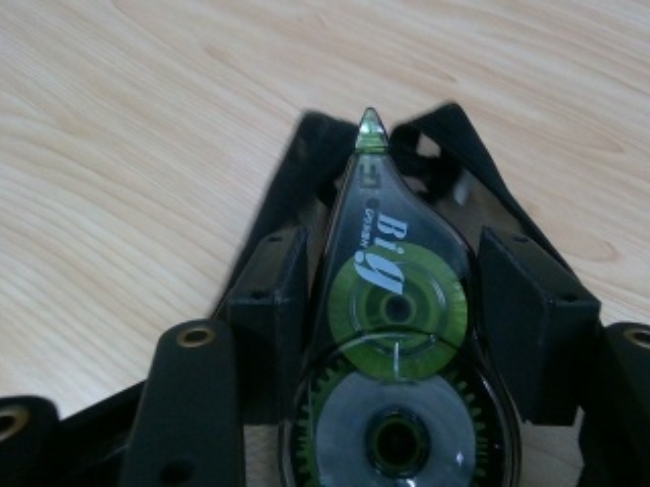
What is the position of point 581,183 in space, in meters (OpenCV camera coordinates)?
(0.131, -0.031, 0.217)

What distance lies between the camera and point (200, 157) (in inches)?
9.38

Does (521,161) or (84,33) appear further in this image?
(84,33)

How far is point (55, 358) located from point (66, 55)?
0.636 feet

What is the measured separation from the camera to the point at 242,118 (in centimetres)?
24.9

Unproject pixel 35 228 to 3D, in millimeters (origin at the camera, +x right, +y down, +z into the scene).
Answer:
(-142, -8, 224)

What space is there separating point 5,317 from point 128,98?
0.134 m

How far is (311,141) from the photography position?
15.7cm

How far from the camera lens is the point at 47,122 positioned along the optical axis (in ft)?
0.840

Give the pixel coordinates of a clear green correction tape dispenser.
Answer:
(391, 335)

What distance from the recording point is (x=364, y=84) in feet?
0.842

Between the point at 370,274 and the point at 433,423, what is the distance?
0.028 m

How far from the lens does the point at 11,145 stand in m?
0.249

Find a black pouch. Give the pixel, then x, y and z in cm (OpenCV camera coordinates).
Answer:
(319,153), at (-0.1, -3.0, 14.8)

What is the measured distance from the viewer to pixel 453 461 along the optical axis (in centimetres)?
7.4

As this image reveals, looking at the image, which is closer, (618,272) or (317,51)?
(618,272)

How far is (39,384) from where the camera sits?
18.8 cm

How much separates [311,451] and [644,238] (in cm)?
20.2

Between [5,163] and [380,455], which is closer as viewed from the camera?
[380,455]
